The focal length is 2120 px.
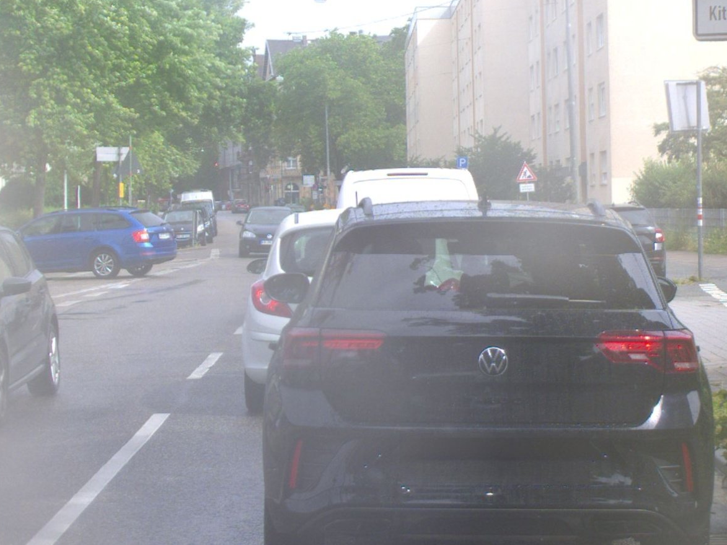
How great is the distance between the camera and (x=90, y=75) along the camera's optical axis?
6416 centimetres

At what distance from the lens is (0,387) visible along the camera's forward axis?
587 inches

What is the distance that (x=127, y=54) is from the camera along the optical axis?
6452 centimetres

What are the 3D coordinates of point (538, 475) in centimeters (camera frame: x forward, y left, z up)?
(790, -65, -75)

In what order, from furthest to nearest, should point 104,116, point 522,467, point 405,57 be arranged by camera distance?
point 104,116 > point 405,57 > point 522,467

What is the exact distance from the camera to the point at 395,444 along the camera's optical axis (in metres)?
7.88

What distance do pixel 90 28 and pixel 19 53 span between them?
2.77 meters

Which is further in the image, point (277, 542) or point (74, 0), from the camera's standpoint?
point (74, 0)

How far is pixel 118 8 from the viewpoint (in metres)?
63.4

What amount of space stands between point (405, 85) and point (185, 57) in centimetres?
5036

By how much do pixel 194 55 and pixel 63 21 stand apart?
4225 mm

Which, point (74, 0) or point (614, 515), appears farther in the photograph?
point (74, 0)

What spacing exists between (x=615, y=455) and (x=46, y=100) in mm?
58473

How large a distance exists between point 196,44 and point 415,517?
194ft

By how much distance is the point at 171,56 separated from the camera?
66.9 m

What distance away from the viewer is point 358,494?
7.94 m

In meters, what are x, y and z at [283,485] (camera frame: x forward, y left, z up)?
(7.90, 0.30, -0.79)

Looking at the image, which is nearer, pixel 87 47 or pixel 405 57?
pixel 405 57

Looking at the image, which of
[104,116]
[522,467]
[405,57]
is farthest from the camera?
[104,116]

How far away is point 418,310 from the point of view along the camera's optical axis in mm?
7948

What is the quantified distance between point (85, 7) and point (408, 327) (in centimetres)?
5819

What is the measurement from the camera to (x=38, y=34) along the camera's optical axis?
64115 mm

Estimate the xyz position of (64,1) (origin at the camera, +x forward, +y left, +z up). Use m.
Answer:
(65.78, 9.27, 8.35)
